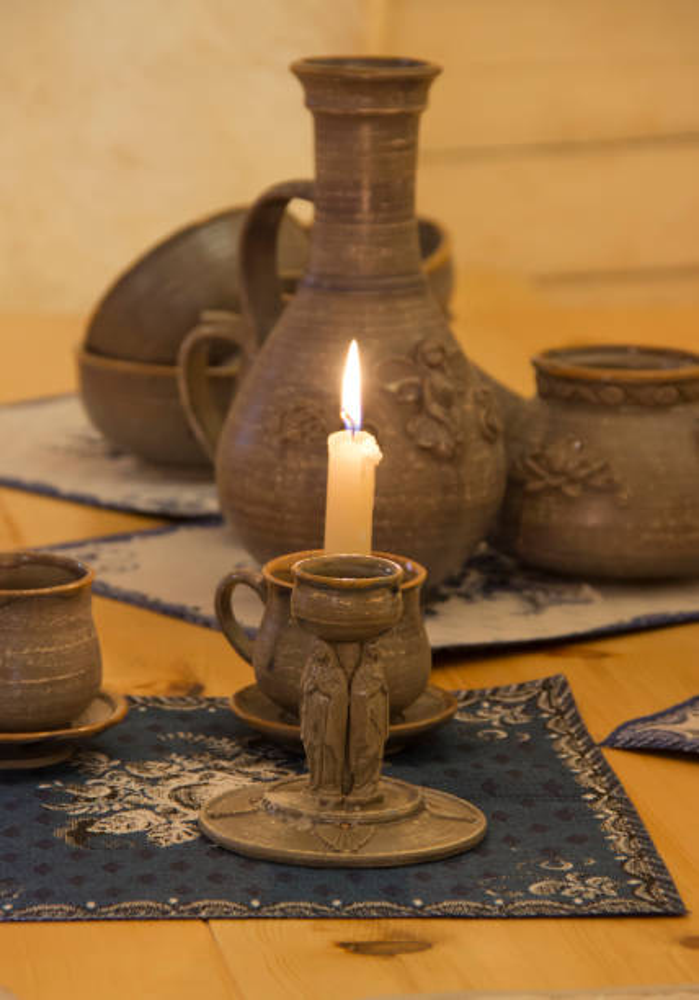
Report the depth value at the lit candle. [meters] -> 1.22m
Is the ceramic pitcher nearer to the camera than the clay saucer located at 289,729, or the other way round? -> the clay saucer
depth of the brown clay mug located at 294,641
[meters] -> 1.25m
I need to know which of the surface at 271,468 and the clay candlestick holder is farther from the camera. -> the surface at 271,468
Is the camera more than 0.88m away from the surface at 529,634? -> yes
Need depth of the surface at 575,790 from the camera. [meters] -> 1.23m
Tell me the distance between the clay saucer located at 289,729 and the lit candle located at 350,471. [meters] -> 0.13m
